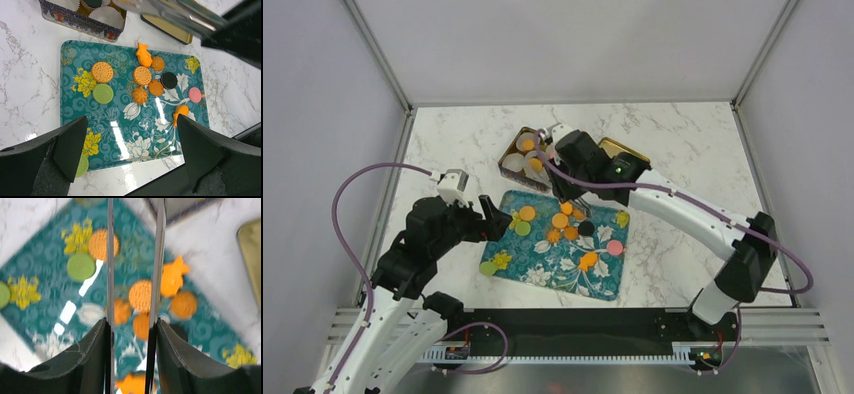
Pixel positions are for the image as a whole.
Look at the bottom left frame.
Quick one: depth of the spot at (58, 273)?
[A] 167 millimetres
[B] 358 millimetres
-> [B]
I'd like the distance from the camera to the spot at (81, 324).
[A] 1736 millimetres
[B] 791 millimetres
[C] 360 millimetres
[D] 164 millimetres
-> [C]
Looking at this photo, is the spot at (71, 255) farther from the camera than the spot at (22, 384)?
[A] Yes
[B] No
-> [A]
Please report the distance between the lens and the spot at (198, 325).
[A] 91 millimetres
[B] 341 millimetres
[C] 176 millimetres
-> [B]
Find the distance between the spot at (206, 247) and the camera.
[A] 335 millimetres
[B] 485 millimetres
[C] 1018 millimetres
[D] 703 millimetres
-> [A]
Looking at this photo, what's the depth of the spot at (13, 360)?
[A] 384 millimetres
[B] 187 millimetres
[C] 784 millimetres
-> [A]
